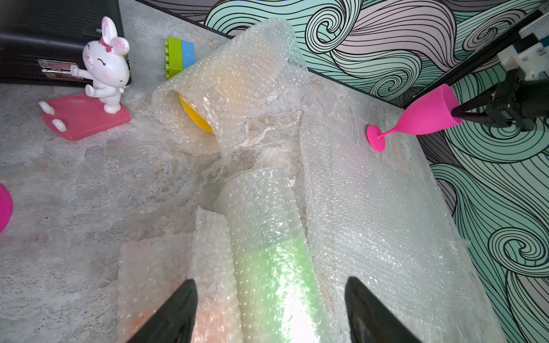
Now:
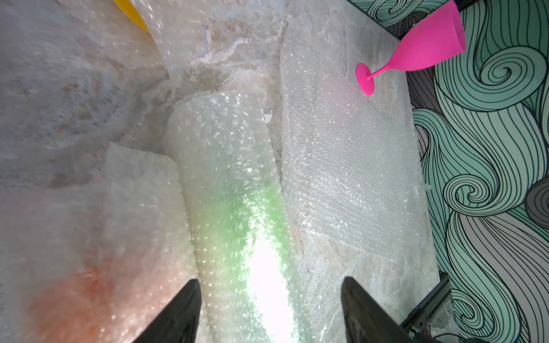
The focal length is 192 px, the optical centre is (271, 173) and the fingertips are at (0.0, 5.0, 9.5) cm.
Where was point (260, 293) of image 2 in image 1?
[293, 335]
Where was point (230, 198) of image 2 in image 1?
[267, 246]
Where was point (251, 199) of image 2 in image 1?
[282, 248]
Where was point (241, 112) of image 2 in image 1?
[273, 182]
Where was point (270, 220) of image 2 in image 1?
[299, 266]
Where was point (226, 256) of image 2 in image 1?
[264, 298]
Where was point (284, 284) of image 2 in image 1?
[314, 329]
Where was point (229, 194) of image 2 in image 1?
[266, 243]
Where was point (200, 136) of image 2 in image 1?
[245, 200]
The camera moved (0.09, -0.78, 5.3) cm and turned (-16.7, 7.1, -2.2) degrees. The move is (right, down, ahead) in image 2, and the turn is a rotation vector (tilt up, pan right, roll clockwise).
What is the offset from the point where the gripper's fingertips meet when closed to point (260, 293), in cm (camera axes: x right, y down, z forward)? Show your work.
Same point in image 1: (293, 335)
Lens distortion: small
Without the rotation = (293, 335) rotated by (16.7, -7.1, 2.2) degrees = (263, 256)
Shift in y = 256 - 293 = -37 px
Pixels from centre = 256 - 173 = 83 px
Depth = (focal length * move down - pixels from centre * move ahead) / shift = (192 * (-0.78) - 83 * 5.3) / (-37) = (-149.76 - 439.9) / (-37) = -589.66 / (-37) = 15.9 cm
Right of the camera ~ -0.9 cm
Down from the camera ~ 9.3 cm
Offset = (right, down, depth) - fingertips = (-0.9, 9.3, 15.9) - (0.0, 5.0, 9.5) = (-0.9, 4.3, 6.4) cm
Between the fingers? no
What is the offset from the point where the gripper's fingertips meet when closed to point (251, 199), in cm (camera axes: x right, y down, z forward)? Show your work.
Same point in image 1: (282, 248)
Lens distortion: small, but non-square pixels can throw off triangulation
Depth ~ 16.5 cm
Right of the camera = (x - centre x) * depth / focal length = (251 - 271) * 16.5 / 192 = -1.7 cm
Down from the camera = (y - centre y) * depth / focal length = (199 - 173) * 16.5 / 192 = 2.2 cm
Offset = (right, down, depth) - fingertips = (-1.7, 2.2, 16.5) - (0.0, 5.0, 9.5) = (-1.7, -2.8, 7.0) cm
Between the fingers? no
